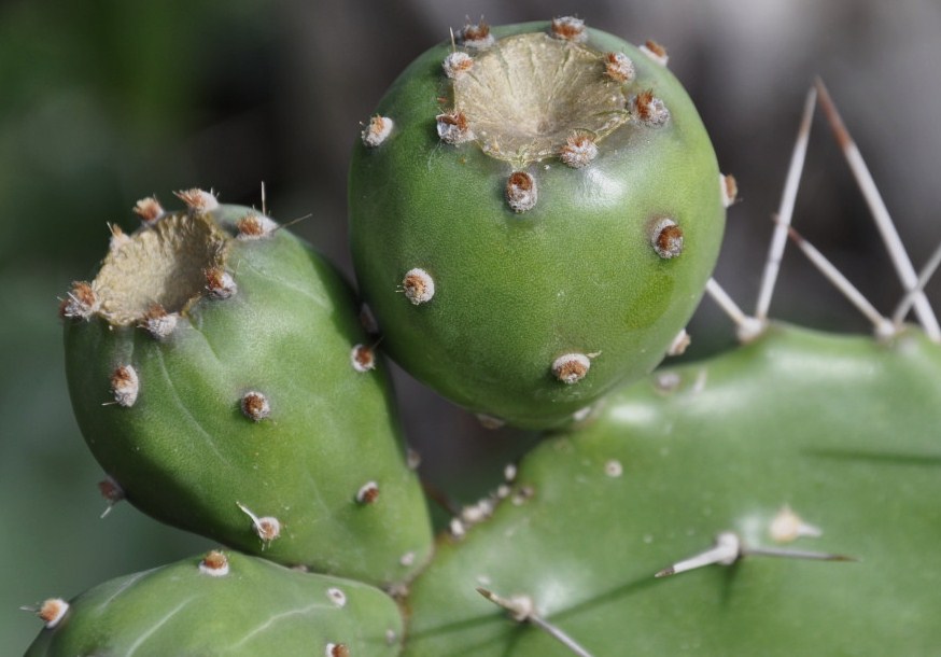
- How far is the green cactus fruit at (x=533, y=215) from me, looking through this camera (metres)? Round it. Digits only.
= 0.18
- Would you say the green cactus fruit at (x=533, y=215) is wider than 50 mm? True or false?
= False.
